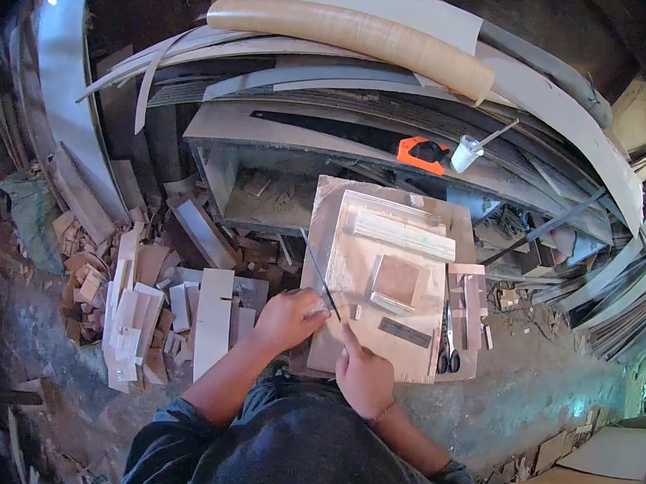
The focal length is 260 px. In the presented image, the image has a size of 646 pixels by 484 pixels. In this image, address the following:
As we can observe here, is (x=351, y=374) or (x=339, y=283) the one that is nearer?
(x=351, y=374)

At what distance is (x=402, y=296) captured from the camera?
0.466 meters

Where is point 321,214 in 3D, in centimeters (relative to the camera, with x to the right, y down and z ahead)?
(-0.2, -5.9, 54.6)

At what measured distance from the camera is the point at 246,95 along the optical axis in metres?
0.569

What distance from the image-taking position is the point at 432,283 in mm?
488

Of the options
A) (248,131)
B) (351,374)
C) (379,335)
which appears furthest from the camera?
(248,131)

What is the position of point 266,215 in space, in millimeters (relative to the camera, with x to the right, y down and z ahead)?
(-240, -112, 1075)

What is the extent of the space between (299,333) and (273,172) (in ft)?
2.571

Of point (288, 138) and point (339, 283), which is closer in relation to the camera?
point (339, 283)

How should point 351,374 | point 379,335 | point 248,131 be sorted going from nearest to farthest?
point 351,374, point 379,335, point 248,131

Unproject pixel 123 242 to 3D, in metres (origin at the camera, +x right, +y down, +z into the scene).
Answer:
(-0.788, -0.006, 0.791)

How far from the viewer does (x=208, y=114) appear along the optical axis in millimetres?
591

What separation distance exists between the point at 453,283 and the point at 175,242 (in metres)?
1.410

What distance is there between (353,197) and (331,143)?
0.157m

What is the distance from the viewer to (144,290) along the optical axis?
2.333ft

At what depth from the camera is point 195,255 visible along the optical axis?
135.1 centimetres

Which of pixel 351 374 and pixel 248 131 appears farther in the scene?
pixel 248 131

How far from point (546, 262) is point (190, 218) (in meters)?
1.959

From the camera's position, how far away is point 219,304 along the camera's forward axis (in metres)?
0.776

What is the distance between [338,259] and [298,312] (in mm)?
141

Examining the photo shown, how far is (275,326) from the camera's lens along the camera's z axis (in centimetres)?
37.4

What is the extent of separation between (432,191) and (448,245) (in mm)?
619

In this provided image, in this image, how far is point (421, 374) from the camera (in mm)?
410
